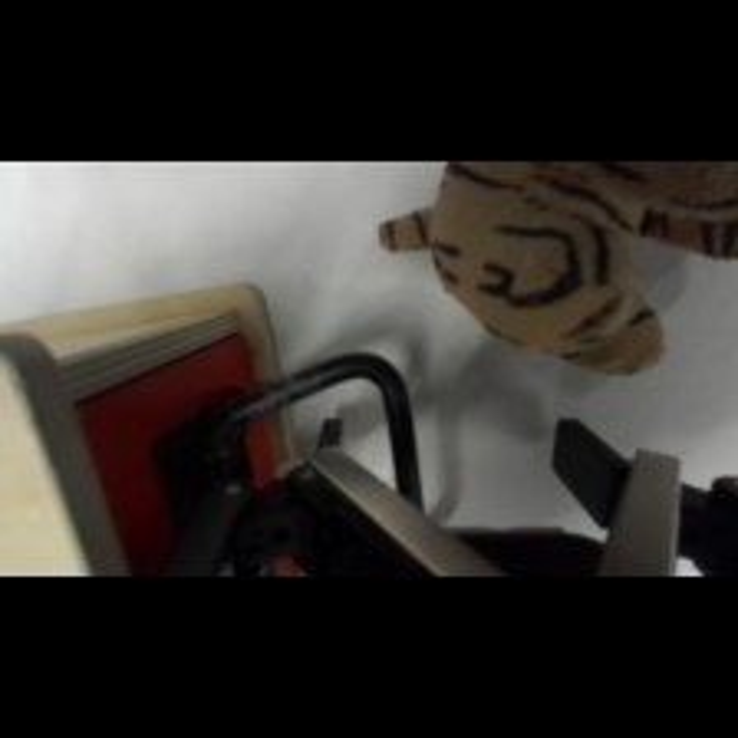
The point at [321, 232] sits 0.154 meters from the camera.
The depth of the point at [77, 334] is 0.167 meters.
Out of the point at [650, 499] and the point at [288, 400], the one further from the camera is the point at [288, 400].
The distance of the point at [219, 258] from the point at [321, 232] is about 0.044 meters.
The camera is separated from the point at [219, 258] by 0.162 meters.
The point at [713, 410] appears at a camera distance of 0.153 meters.
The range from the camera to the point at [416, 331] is 0.159 meters.
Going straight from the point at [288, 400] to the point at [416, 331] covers 0.066 meters.
